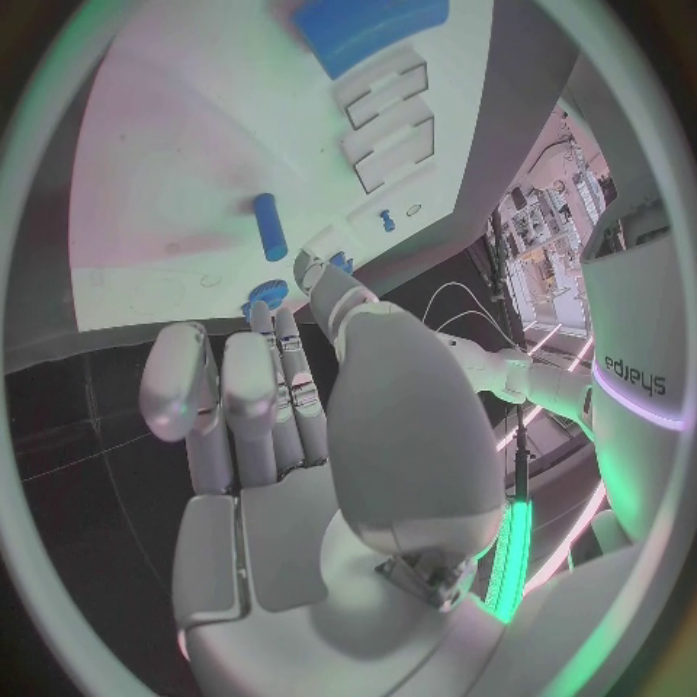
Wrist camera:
Operator: Please give distance of pixel (401, 188) from pixel (365, 214). (Unit: centimetres)
Robot: 4.9 cm
Operator: quick q: pixel (238, 308) under 70 cm from the cam? Yes or no?
Robot: yes
Operator: What's the camera's distance to pixel (401, 188)? (Unit: centimetres)
Robot: 18.1 cm
Operator: From pixel (282, 217), how far is pixel (243, 318)? (Unit: centimetres)
Robot: 21.8 cm
Operator: What depth does the camera see pixel (365, 214) at? (Unit: centimetres)
Robot: 20.8 cm
